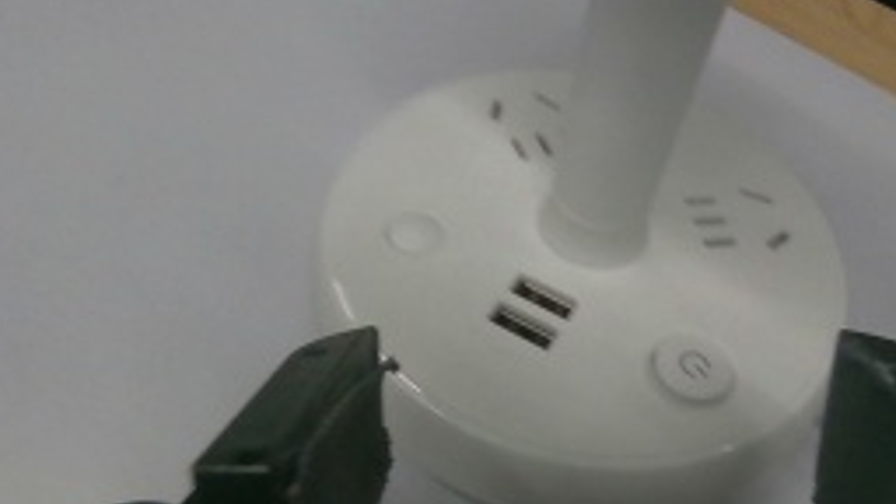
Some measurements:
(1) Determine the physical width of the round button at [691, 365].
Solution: Approx. 16 millimetres.
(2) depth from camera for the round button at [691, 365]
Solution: Approx. 147 millimetres.
